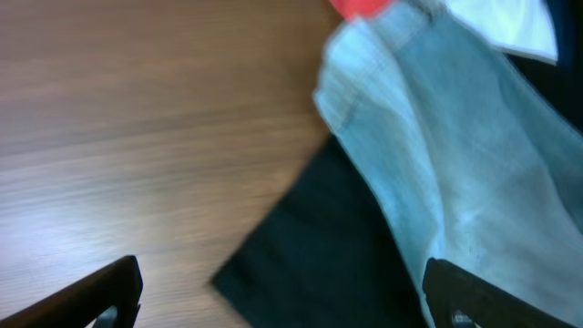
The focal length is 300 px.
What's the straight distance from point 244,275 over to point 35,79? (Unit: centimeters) I'd say 25.7 cm.
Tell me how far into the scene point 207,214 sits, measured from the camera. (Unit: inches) Looks like 9.3 in.
